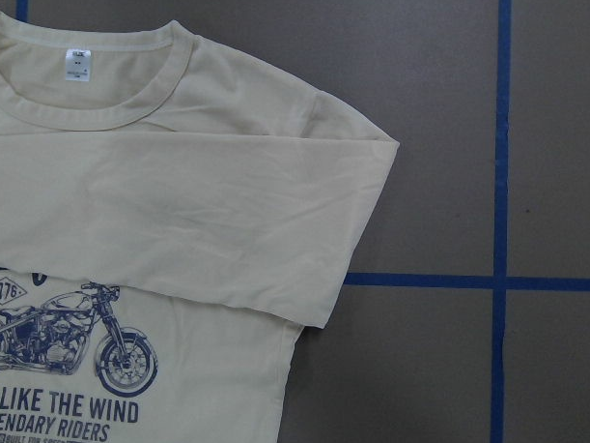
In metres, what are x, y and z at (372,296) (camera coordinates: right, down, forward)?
(0.061, 0.059, 0.354)

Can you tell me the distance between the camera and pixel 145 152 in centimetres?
36.3

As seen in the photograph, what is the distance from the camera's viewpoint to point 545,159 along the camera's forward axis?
0.350 meters

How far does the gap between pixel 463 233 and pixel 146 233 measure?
252 mm

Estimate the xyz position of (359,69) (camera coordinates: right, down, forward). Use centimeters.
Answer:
(5.2, -12.3, 35.9)

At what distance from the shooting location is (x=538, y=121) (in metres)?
0.351

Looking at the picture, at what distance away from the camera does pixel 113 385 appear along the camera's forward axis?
35.9 centimetres

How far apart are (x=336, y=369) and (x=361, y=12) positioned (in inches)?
11.33

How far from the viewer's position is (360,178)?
0.347m

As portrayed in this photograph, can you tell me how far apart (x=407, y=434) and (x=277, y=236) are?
0.186 m

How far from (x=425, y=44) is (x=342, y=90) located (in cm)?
7.6

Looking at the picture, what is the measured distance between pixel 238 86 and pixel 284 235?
12.6 centimetres

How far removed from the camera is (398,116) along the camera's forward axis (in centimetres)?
35.7

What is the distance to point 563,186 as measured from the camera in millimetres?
349

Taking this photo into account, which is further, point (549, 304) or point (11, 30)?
point (11, 30)

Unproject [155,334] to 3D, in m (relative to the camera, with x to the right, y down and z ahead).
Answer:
(-0.111, 0.090, 0.359)

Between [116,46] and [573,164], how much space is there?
0.380m

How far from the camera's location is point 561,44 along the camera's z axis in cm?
35.2

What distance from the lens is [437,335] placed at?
351 millimetres
